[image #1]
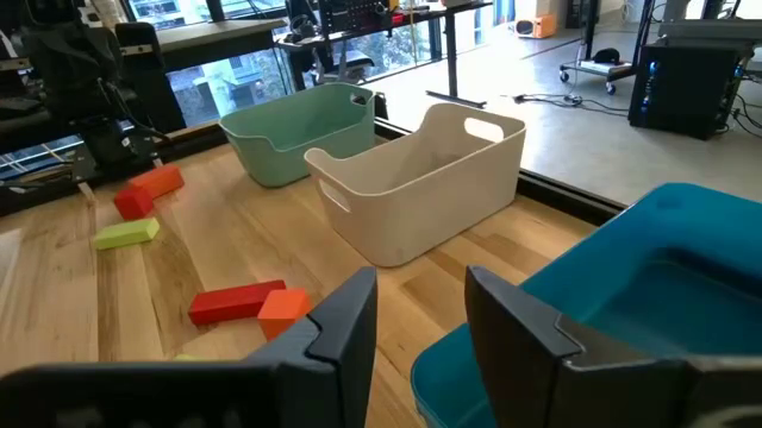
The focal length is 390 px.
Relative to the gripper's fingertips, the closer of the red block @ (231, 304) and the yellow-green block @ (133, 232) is the red block.
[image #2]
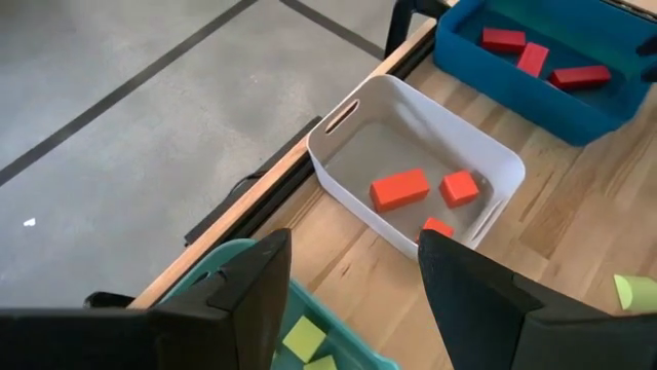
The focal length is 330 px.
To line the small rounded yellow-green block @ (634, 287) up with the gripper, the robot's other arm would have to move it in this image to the left.
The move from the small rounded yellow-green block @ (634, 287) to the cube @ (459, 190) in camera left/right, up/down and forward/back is 167 millimetres left, 98 millimetres up and 31 millimetres forward.
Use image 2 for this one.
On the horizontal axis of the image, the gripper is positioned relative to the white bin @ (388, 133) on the left.
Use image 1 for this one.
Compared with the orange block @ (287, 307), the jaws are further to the right in the image.
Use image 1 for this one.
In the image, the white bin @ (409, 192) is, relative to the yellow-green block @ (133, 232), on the right.
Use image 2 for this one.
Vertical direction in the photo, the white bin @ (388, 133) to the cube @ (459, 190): down.
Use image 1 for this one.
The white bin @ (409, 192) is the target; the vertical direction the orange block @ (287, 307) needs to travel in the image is up.
